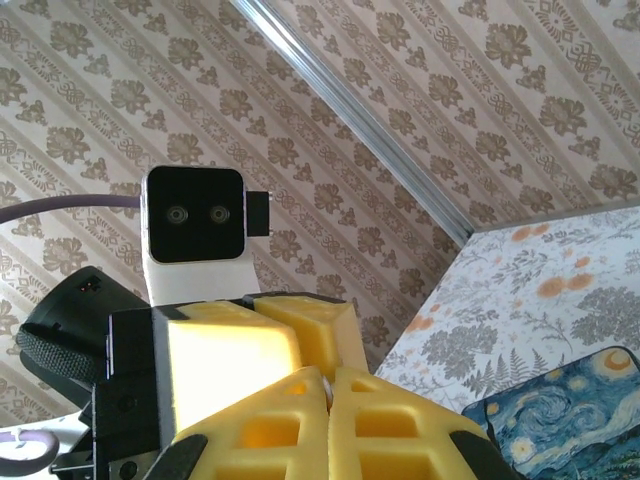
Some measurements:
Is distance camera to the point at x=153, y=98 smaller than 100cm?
Yep.
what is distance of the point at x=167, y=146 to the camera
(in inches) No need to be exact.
29in.
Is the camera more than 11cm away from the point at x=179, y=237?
Yep.
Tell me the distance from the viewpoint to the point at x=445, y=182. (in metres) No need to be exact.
0.86m.
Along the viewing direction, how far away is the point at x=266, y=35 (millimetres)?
826mm.
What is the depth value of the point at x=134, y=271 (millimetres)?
699mm.
